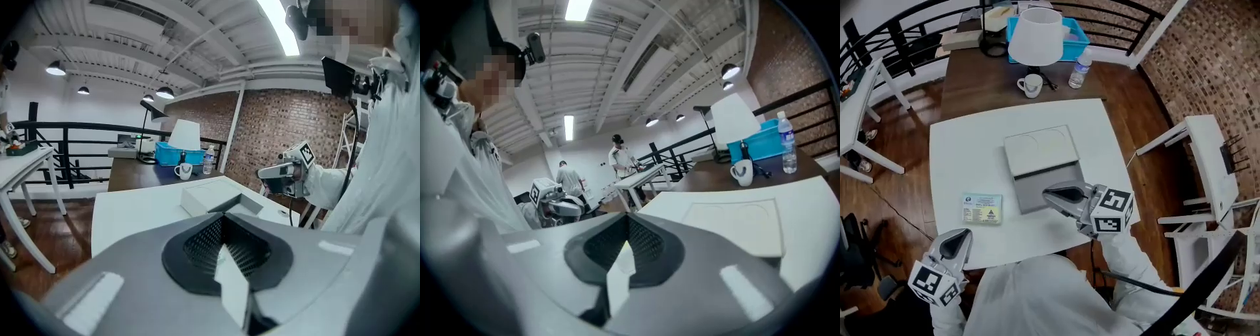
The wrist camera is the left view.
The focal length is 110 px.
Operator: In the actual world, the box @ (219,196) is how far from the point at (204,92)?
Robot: 370 centimeters
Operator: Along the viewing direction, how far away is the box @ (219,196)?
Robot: 42 centimeters
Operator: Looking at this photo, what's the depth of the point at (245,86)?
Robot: 210 centimeters
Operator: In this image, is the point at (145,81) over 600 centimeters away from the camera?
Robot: no
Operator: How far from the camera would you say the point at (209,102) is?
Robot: 292 centimeters
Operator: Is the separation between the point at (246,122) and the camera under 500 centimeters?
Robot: yes
